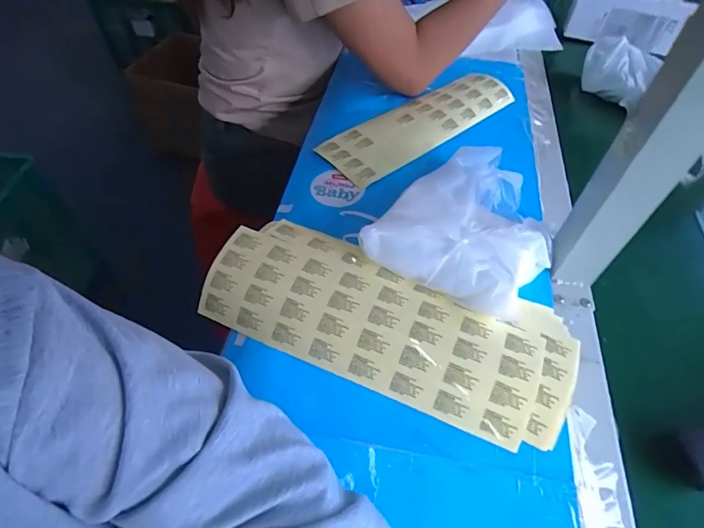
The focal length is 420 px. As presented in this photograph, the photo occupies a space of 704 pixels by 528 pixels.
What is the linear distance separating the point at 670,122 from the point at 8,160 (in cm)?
151.4

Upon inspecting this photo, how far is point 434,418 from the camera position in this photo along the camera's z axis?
0.331m

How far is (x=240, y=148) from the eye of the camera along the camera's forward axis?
0.724 metres

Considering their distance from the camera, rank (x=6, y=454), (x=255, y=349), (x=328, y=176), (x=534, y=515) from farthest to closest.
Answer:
(x=328, y=176)
(x=255, y=349)
(x=534, y=515)
(x=6, y=454)

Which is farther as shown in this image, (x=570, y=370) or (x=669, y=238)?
(x=669, y=238)

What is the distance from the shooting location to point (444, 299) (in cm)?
36.7

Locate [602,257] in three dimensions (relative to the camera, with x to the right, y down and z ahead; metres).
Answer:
(0.236, -0.006, 0.393)

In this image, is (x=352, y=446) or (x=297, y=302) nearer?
(x=352, y=446)

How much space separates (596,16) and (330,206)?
669mm

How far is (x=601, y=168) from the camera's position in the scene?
35.6cm

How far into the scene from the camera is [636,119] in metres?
0.311

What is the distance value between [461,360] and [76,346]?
26.1 cm

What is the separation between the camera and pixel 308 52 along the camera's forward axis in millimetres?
618

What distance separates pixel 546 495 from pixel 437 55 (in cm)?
54.6

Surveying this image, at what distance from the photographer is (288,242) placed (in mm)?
405

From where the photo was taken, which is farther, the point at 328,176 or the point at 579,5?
the point at 579,5

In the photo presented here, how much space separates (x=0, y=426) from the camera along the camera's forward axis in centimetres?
16.2

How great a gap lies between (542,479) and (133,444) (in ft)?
0.904

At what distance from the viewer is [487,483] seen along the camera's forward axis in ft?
1.005

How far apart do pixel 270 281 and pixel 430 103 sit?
37.3 centimetres

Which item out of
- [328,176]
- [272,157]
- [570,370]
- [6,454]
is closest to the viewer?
[6,454]

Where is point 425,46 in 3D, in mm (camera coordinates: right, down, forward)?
(101, -302, 578)

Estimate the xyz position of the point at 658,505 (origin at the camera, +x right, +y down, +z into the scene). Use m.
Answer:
(0.228, 0.179, 0.310)
